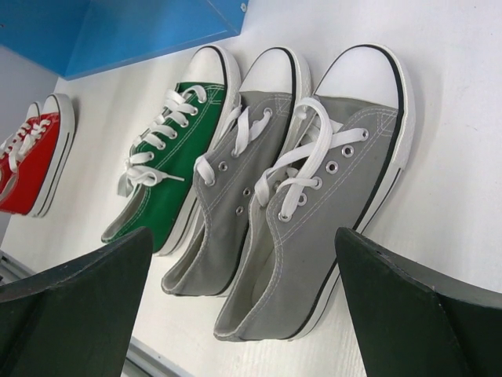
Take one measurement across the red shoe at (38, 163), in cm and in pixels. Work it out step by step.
Actual span ~ 24.3 cm
Endpoints: (20, 214), (63, 94)
Span in the image = sqrt((63 - 20)**2 + (214 - 94)**2) = 127 px
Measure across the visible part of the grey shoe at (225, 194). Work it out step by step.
Actual span ~ 23.6 cm
Endpoints: (179, 295), (292, 52)
Span in the image = sqrt((292 - 179)**2 + (295 - 52)**2) = 268 px
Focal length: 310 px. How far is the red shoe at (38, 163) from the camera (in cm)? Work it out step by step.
Distance from the camera = focal length * actual span / span in the image = 310 * 24.3 / 127 = 59.3 cm
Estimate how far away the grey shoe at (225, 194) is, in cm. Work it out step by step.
Distance from the camera = focal length * actual span / span in the image = 310 * 23.6 / 268 = 27.3 cm
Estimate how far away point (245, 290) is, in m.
0.232
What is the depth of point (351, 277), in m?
0.124
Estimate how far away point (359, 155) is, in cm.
21.9
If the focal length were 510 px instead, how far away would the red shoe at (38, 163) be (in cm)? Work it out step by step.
Distance from the camera = focal length * actual span / span in the image = 510 * 24.3 / 127 = 97.6 cm
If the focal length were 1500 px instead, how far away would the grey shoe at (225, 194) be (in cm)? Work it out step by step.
Distance from the camera = focal length * actual span / span in the image = 1500 * 23.6 / 268 = 132.1 cm
